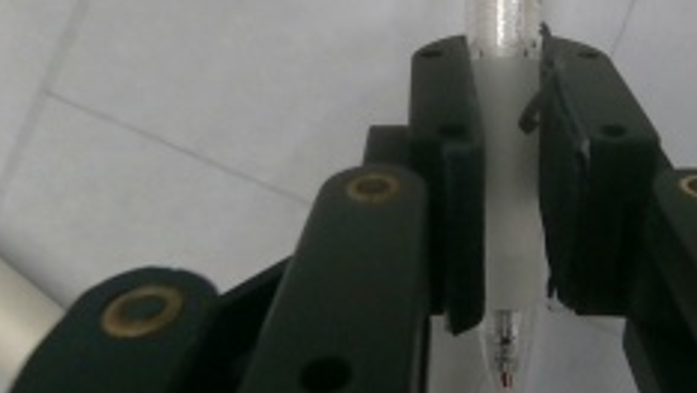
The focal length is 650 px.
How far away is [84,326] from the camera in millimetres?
68

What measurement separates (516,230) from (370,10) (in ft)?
0.159

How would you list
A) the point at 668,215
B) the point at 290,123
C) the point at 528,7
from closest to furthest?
1. the point at 668,215
2. the point at 528,7
3. the point at 290,123

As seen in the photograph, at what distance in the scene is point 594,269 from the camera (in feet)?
0.273

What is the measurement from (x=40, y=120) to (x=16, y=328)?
0.122ft

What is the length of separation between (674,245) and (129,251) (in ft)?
0.310

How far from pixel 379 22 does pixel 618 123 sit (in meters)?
0.052

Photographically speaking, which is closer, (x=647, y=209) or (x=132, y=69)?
(x=647, y=209)

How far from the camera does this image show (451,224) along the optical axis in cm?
8.2

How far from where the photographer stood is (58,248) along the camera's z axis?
0.419ft

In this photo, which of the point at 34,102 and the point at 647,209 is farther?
the point at 34,102

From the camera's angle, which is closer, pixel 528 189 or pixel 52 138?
pixel 528 189

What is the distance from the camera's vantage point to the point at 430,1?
11.5 cm

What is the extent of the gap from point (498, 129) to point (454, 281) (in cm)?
2.6

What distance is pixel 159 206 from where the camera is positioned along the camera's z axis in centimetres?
12.4

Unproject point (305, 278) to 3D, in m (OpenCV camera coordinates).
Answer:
(-0.004, 0.008, 0.068)

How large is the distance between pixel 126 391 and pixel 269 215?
0.062m

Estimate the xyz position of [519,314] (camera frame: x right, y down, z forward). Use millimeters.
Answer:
(27, 19, 100)

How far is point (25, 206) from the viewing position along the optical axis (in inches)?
5.06

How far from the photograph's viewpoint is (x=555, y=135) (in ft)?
0.287

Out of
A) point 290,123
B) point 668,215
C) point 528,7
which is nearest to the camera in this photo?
point 668,215

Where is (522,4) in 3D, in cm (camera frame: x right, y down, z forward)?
(2.7, -2.9, 9.4)

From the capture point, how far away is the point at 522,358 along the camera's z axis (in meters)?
0.110
